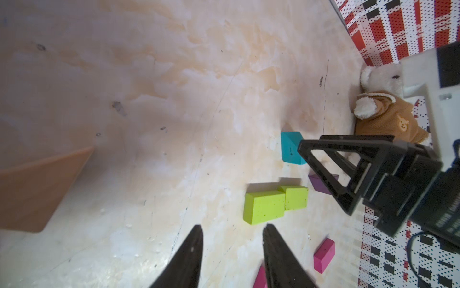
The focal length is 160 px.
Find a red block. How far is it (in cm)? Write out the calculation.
Pixel: (323, 256)
Endpoints: (314, 269), (333, 241)
Size in the image = sqrt((333 - 314)^2 + (269 - 241)^2) = 34 px
Actual size: about 6.5 cm
Distance from the camera = focal length * actual size / size in the image = 160 * 6.5 / 34 = 30.6 cm
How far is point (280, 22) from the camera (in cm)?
21.9
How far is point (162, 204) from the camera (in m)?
0.13
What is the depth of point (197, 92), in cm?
14.9
